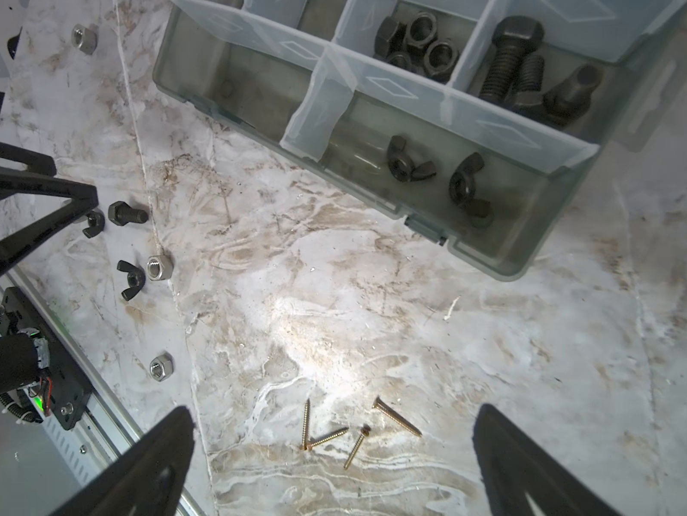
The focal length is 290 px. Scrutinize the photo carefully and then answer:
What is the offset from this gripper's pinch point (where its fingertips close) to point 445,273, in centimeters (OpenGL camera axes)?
(7.6, 3.9, -11.4)

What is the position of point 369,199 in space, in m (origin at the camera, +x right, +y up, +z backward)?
(0.016, 0.034, -0.179)

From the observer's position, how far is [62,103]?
345 millimetres

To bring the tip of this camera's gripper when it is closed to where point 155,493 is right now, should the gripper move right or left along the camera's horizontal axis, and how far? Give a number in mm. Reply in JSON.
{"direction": "left", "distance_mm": 47}

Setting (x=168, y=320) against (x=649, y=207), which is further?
(x=168, y=320)

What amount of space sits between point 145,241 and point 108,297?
0.089m

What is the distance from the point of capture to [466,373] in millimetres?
206

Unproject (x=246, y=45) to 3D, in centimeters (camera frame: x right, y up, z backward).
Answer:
(-8.3, 17.1, -24.4)

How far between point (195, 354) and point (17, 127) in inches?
15.87

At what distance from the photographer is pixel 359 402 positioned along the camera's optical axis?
233mm

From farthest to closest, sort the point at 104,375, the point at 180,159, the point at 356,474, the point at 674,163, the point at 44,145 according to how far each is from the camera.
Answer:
the point at 44,145 > the point at 104,375 > the point at 180,159 > the point at 356,474 > the point at 674,163

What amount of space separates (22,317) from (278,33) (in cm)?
48.7

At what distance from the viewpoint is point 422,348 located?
21.5cm

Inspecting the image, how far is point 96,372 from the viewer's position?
34.3cm

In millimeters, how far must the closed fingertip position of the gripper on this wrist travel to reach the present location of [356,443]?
164

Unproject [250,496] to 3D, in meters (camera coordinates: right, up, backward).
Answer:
(-0.088, -0.210, -0.272)

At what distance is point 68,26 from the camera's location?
0.336 meters

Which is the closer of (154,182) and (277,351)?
(277,351)

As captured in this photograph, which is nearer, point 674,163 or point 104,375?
point 674,163

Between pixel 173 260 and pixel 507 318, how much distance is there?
30.3 centimetres

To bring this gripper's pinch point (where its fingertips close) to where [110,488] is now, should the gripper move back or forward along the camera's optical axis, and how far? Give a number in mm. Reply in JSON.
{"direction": "back", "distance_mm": 33}

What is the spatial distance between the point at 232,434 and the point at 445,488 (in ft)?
0.631

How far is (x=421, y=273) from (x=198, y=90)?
25.2 cm

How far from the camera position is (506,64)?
0.175m

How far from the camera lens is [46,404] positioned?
1.171 ft

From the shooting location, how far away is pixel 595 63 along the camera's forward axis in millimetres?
176

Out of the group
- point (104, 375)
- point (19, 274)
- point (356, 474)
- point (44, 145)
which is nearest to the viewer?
point (356, 474)
